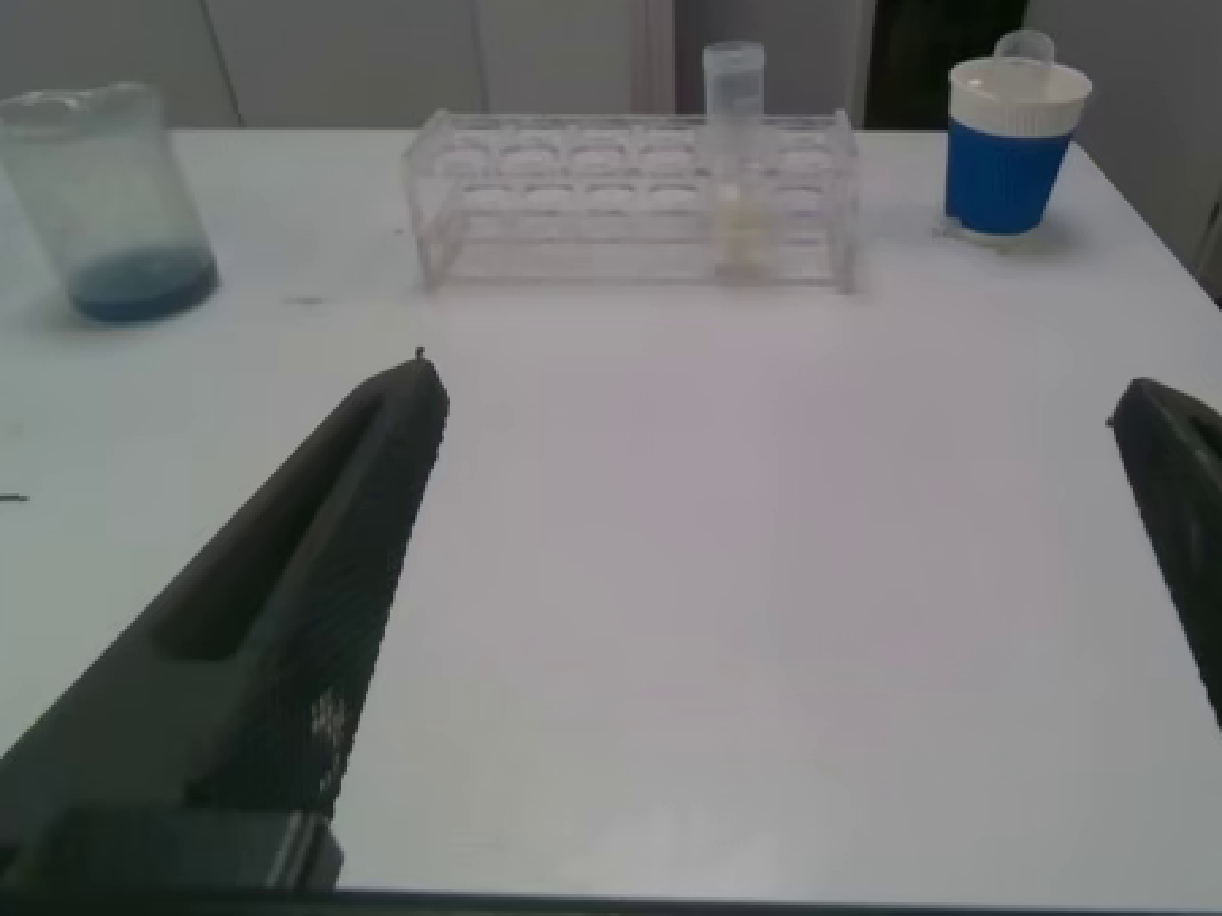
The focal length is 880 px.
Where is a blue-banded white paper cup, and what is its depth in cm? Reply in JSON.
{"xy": [1017, 98], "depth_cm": 47.4}
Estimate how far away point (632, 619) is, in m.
0.313
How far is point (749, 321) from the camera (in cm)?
46.3
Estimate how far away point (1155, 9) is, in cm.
140.1
